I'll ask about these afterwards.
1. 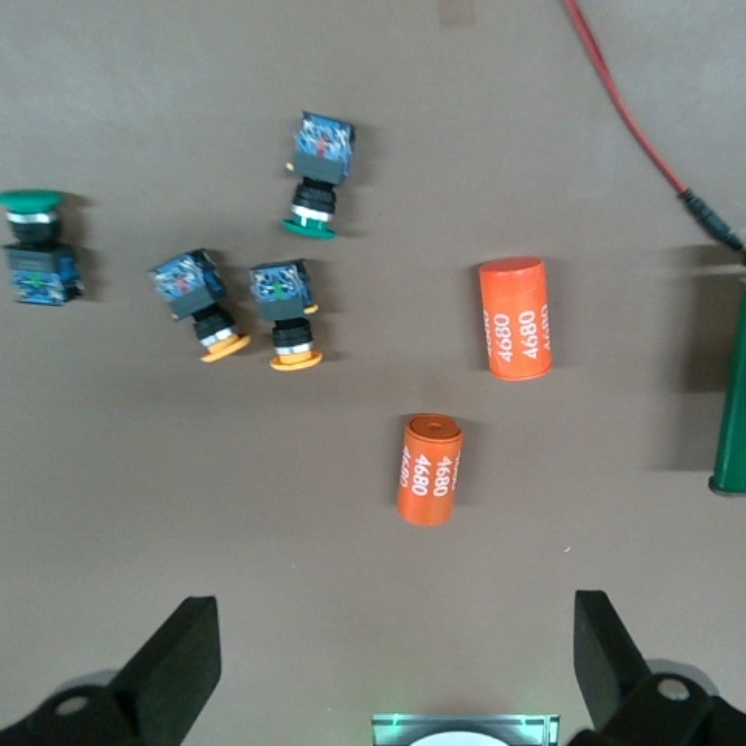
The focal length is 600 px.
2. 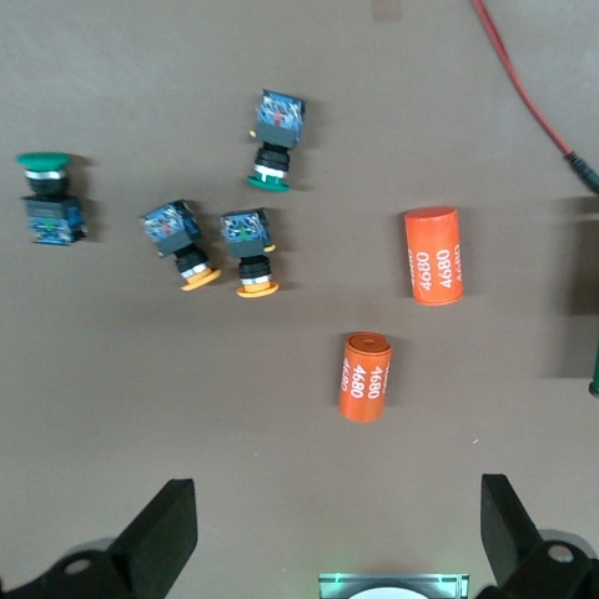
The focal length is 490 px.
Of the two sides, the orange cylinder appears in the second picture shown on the right.
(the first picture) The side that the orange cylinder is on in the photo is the right.
